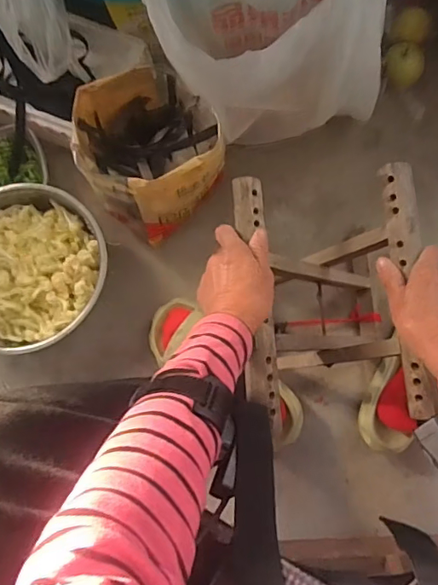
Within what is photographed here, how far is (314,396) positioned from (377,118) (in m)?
0.488

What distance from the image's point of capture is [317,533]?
2.457ft

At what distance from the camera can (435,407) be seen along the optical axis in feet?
1.575

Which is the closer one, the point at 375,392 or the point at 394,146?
the point at 375,392

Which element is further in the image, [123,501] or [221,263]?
[221,263]

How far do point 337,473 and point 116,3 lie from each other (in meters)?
0.789

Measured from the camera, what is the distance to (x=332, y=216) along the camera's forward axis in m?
0.836

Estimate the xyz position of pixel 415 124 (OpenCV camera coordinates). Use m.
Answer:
(0.344, -0.293, 0.812)

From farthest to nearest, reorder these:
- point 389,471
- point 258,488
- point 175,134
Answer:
point 389,471, point 175,134, point 258,488

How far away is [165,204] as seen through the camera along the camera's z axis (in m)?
0.691

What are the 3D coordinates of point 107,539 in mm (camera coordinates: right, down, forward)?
(-57, 129, 287)

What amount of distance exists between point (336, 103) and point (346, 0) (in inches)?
6.86

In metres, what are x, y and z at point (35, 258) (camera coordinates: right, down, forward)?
(-0.271, -0.053, 0.769)

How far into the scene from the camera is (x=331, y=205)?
0.844 metres

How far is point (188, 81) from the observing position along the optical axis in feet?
2.051

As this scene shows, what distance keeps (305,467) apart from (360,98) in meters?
0.553

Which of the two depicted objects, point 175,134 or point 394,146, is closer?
point 175,134

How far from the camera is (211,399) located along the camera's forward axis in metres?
0.389

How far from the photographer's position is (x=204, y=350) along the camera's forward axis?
1.355 ft

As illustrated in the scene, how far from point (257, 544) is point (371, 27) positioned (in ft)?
1.789

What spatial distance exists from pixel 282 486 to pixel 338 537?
0.339 feet

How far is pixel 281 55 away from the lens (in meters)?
0.581

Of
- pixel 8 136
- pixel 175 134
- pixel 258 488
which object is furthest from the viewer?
pixel 8 136
